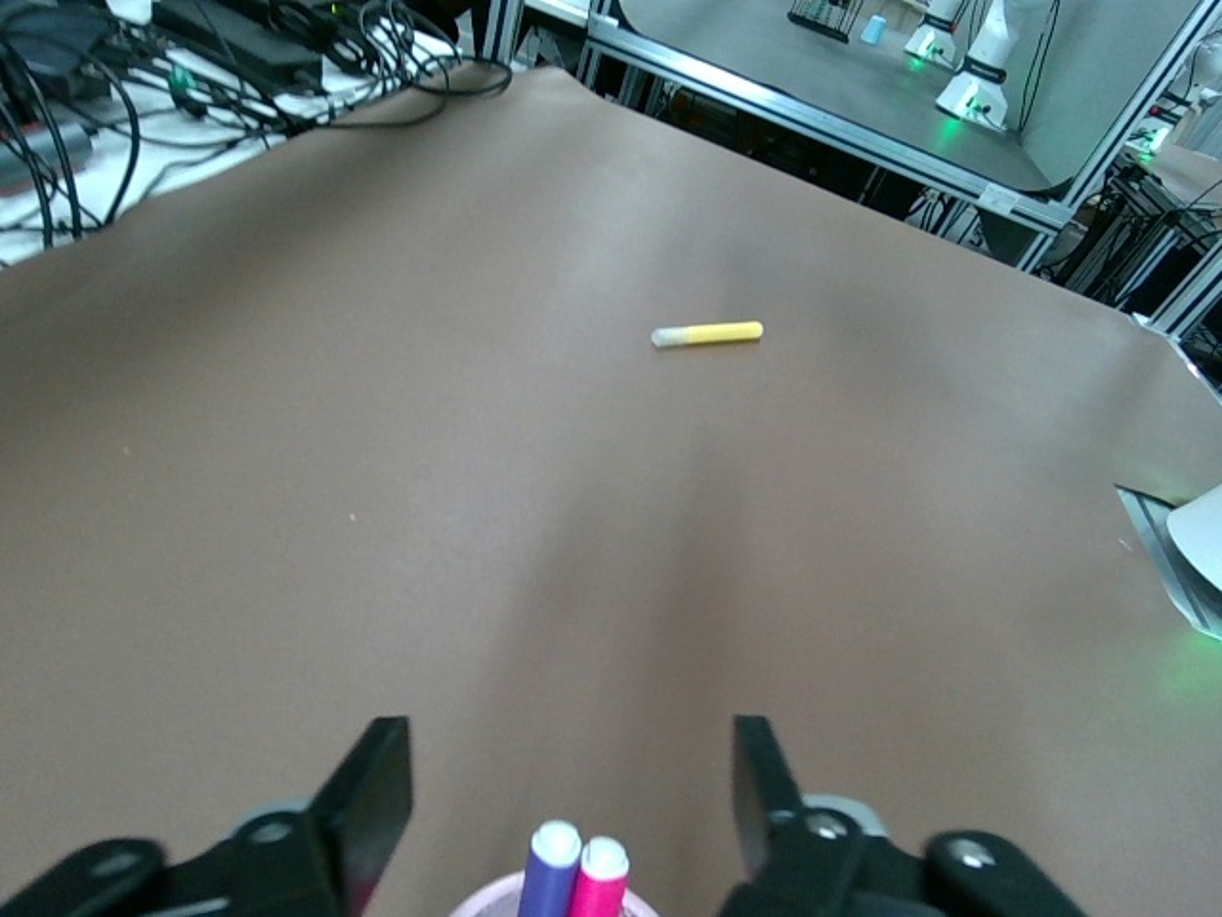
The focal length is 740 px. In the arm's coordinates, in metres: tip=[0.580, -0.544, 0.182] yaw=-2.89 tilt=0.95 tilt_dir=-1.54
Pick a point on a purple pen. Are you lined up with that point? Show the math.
Purple pen: pixel (554, 858)
Going straight down, the gripper lands at: (498, 890)
Gap right in the picture ≈ 0.013 m
Gap up in the picture ≈ 0.003 m
Picture right, in the arm's axes = (cos(yaw), sin(yaw)) = (cos(-2.89), sin(-2.89)) = (-0.969, -0.249)
Picture up, in the arm's axes = (-sin(yaw), cos(yaw)) = (0.249, -0.969)
Move = gap right × picture right + gap up × picture up = 0.013 × (-0.969, -0.249) + 0.003 × (0.249, -0.969) = (-0.012, -0.006) m
Goal = tip + move = (0.580, -0.544) + (-0.012, -0.006) = (0.568, -0.550) m
Distance to move = √((-0.012)² + (-0.006)²) = 0.013 m
Lined up (within 0.02 m)? 0.013 < 0.02, so yes
